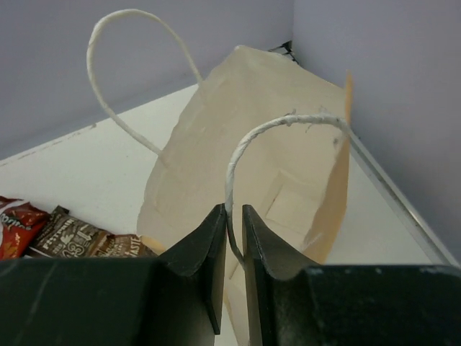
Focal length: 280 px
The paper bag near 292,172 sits 13 in from the gripper's fingertips.
